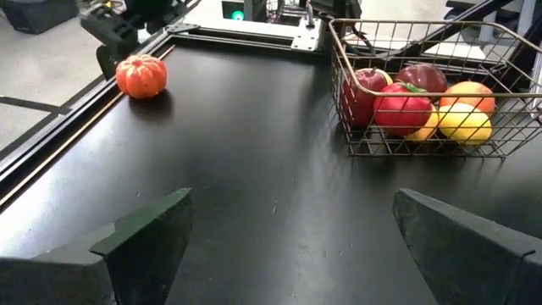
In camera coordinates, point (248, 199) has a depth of 13.3 inches.
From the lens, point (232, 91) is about 19.8 inches away.
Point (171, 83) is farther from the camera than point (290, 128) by 3.4 inches.
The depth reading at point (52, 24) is 114.8 inches.
